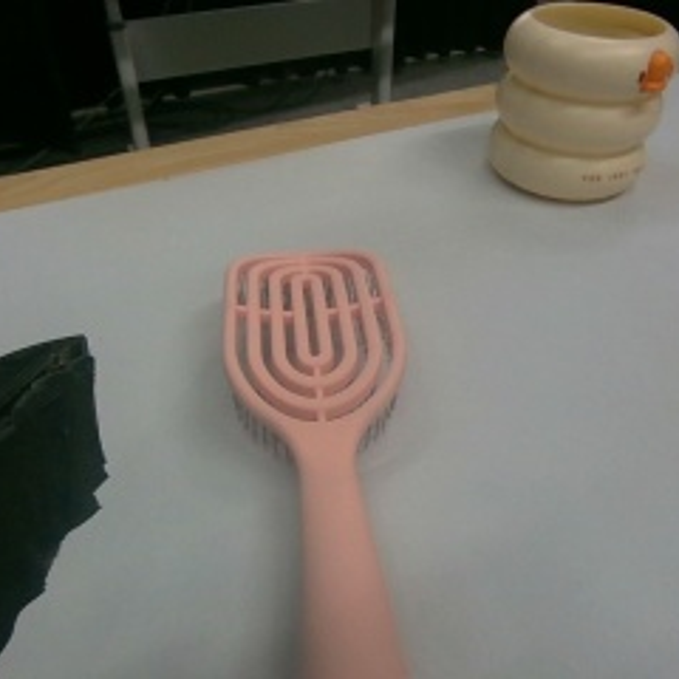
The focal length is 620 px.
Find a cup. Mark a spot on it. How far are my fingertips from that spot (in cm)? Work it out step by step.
Where the fingertips would meet: pixel (394, 380), depth ~ 11.4 cm
Cup: pixel (595, 52), depth ~ 33.8 cm
Ahead = object depth - fingertip depth = 33.8 - 11.4 = 22.4 cm
Right of the fingertips ~ 13.1 cm
Down from the fingertips ~ -16.7 cm
Straight-line distance = sqrt(ahead**2 + right**2 + down**2) = sqrt(22.4**2 + 13.1**2 + (-16.7)**2) = 30.9 cm
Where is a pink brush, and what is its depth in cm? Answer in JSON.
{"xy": [315, 338], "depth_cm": 25.6}
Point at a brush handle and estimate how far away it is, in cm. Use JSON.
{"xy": [352, 643], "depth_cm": 16.4}
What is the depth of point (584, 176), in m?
0.381
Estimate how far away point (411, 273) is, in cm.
34.2
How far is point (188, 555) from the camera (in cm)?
21.6
